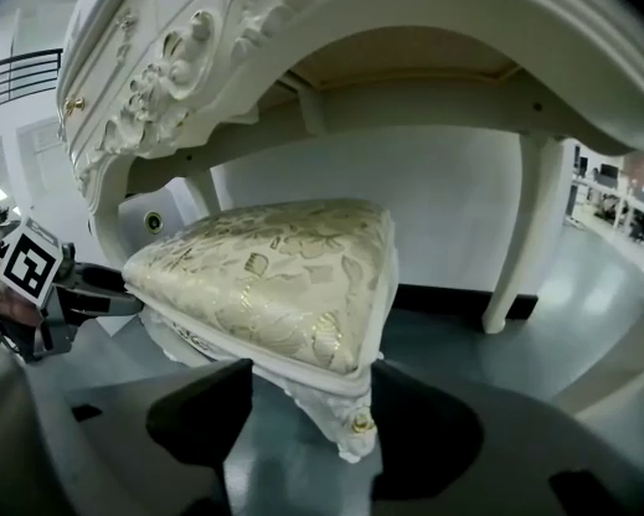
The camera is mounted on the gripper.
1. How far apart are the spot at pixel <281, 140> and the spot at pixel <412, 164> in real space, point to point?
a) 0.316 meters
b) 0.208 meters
a
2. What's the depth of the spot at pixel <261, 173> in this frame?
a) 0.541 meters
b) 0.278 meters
a
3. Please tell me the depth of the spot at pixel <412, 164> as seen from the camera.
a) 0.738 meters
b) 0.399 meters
b
